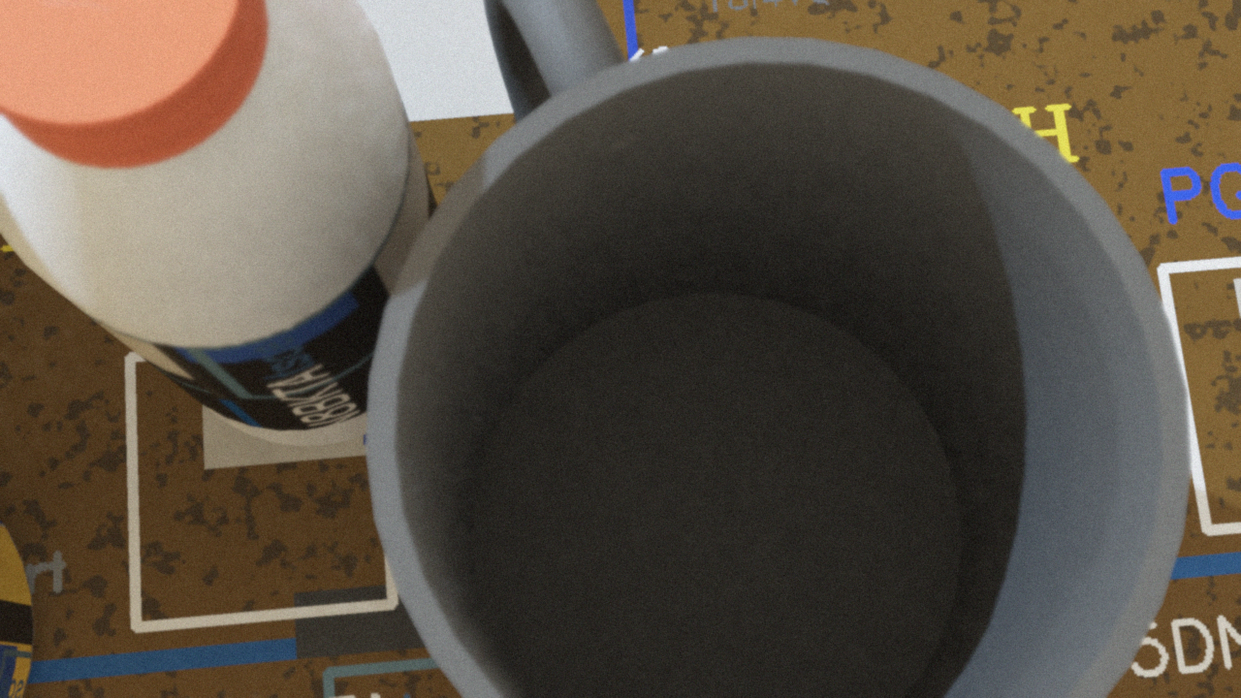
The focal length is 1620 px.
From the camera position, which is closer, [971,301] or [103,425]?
[971,301]

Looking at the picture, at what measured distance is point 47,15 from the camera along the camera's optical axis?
0.155 metres

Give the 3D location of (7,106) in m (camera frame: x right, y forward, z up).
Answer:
(-0.058, 0.153, 0.023)

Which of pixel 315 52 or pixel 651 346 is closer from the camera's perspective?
pixel 315 52

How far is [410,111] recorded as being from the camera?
284 millimetres

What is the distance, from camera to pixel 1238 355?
0.275m

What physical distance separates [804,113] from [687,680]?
106 mm

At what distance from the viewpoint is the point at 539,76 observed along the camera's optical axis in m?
0.239

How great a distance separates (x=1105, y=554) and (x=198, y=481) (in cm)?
15.3

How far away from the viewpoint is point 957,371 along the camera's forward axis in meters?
0.241

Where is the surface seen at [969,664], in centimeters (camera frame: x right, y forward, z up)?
(4.9, 22.6, -4.4)

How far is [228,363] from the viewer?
20.8 centimetres

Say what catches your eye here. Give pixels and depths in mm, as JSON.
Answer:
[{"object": "mug", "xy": [772, 388], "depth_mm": 269}]

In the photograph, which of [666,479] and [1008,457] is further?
[666,479]

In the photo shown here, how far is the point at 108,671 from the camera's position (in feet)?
0.861

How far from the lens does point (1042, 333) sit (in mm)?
201

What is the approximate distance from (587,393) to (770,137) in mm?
81

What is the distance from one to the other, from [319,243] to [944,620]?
128 millimetres
